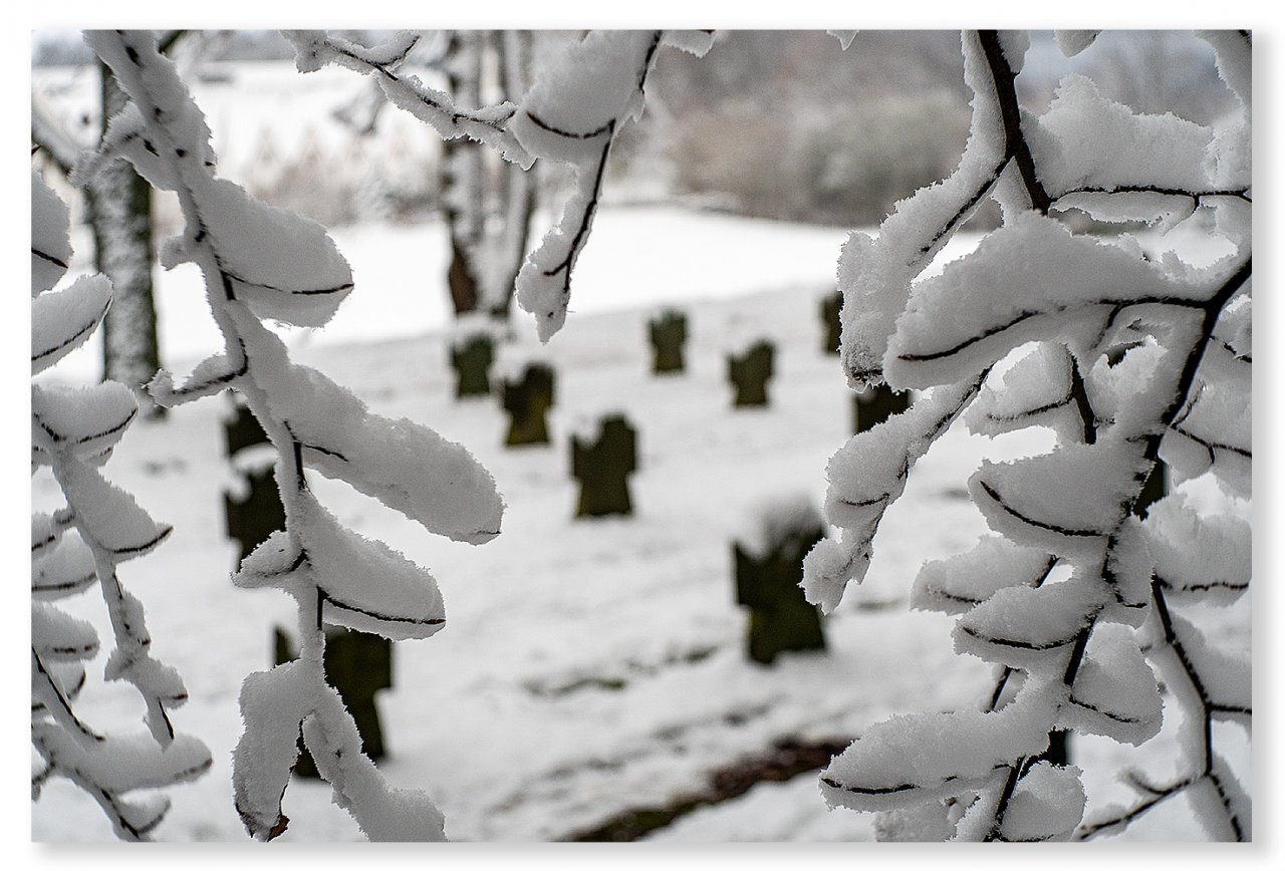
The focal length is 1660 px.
The true width of the clump of snow seen at [1045, 805] is 4.0 cm.
The clump of snow seen at [1045, 805] lies at roughly 91.0 cm from the camera.
